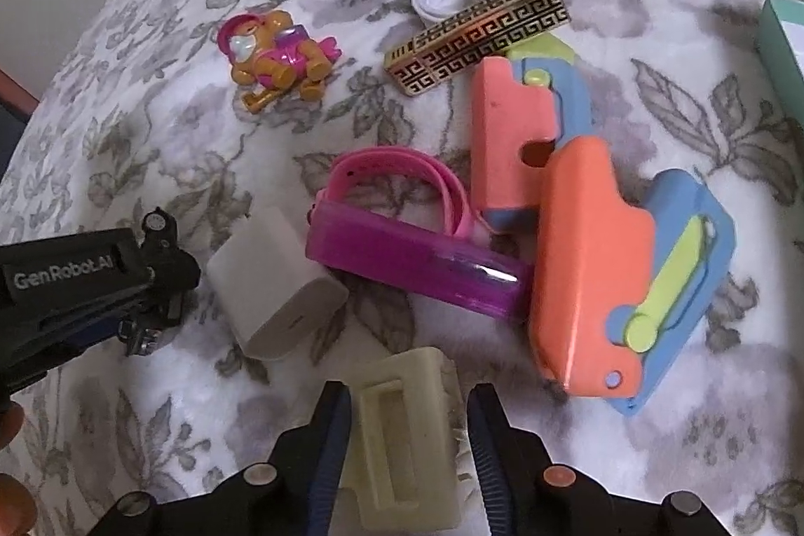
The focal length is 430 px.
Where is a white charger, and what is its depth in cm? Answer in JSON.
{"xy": [277, 297], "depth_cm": 14.0}
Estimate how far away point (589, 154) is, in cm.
10.2
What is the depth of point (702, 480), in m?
0.102
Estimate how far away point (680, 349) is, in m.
0.108
